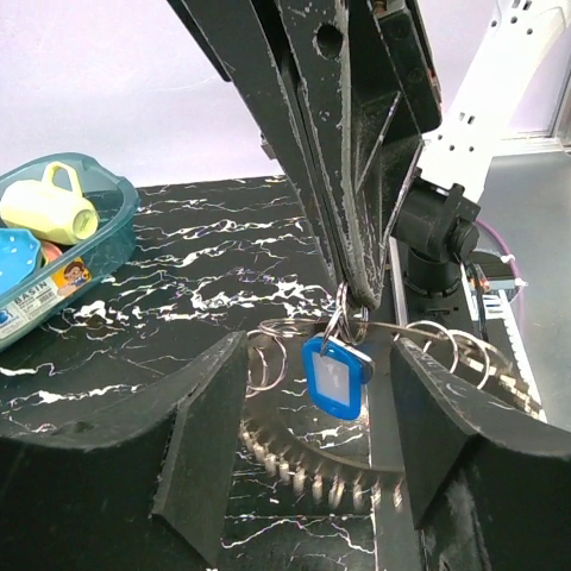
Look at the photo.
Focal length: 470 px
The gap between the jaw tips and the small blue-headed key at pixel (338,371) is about 1 centimeter.
